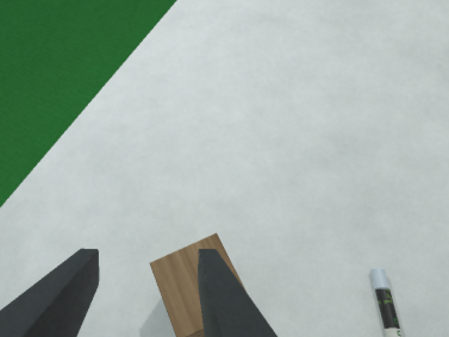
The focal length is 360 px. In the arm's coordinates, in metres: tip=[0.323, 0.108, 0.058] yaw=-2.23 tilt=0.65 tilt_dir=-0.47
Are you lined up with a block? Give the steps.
Block: at (185, 291)
Spot straight below the gripper: (177, 307)
Error right in the picture ~ 0.005 m
Error up in the picture ~ 0.009 m
Picture right, in the arm's axes = (cos(yaw), sin(yaw)) = (cos(-2.23), sin(-2.23)) = (-0.612, -0.790)
Picture up, in the arm's axes = (-sin(yaw), cos(yaw)) = (0.790, -0.612)
Move = error right * picture right + error up * picture up = 0.005 * (-0.612, -0.790) + 0.009 * (0.790, -0.612) = (0.004, -0.009) m
Goal = tip + move = (0.323, 0.108) + (0.004, -0.009) = (0.327, 0.099) m
Distance to move = sqrt(0.004**2 + (-0.009)**2) = 0.010 m
Lined up (within 0.02 m)? 0.010 < 0.02, so yes
